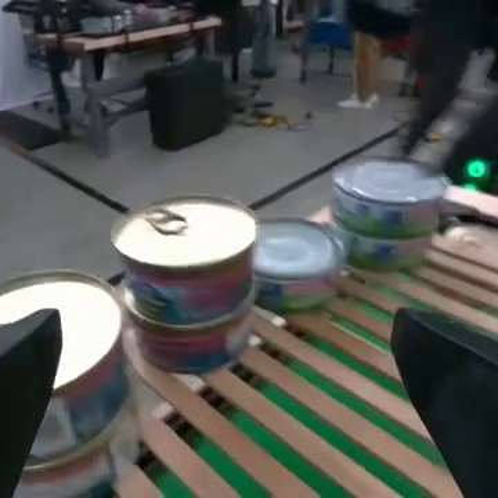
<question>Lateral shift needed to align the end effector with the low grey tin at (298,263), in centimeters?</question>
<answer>right: 6.6</answer>
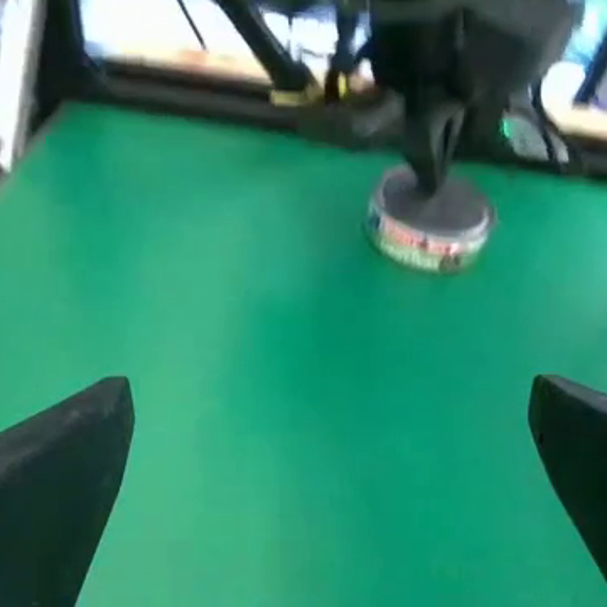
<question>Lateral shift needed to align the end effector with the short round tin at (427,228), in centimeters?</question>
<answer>right: 8.6</answer>
